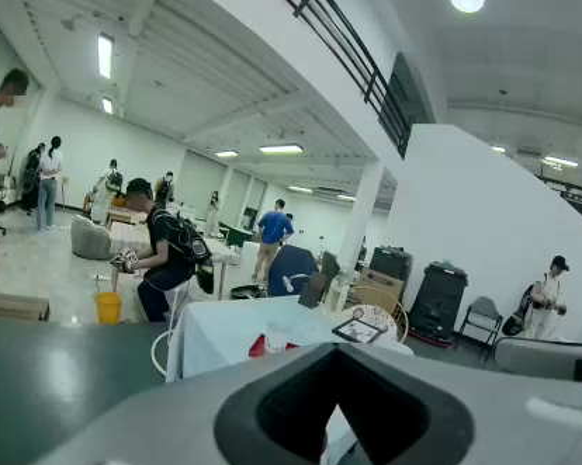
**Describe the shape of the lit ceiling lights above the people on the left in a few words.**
Long and rectangular

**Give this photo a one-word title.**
Workspace

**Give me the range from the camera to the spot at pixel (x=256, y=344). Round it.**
55 centimetres

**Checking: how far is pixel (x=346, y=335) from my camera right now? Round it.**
73 centimetres

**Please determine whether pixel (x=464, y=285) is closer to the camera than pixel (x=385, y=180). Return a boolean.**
True

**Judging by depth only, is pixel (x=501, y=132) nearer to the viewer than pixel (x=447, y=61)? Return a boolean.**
False

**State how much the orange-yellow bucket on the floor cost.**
The photo doesn't show what the bucket cost, so I can't tell.

